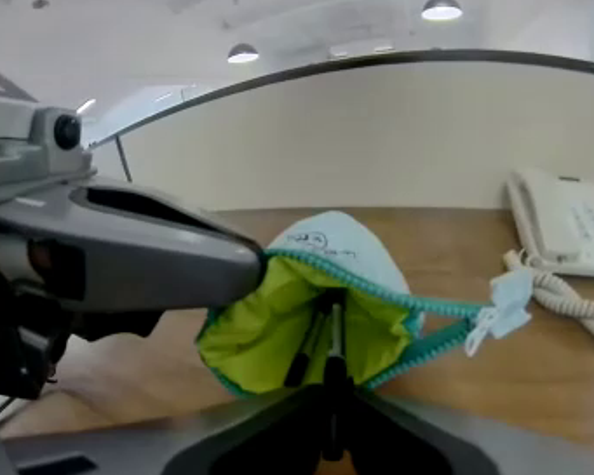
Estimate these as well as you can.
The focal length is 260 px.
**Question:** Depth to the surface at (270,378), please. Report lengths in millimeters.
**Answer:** ~128 mm

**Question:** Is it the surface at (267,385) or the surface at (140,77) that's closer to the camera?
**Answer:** the surface at (267,385)

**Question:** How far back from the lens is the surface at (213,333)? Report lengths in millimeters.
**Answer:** ~127 mm

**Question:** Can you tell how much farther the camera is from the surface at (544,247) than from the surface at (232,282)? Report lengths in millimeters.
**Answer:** ~98 mm

